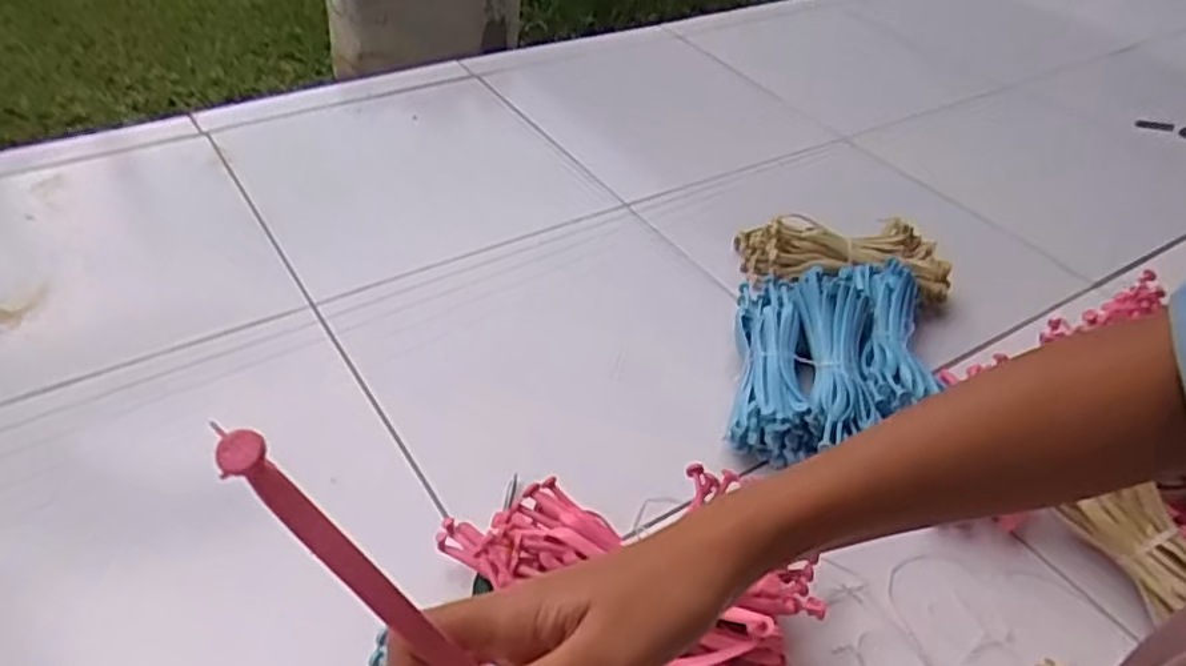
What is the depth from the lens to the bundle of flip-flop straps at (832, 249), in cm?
91.3
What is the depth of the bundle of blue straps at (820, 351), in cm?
78.9
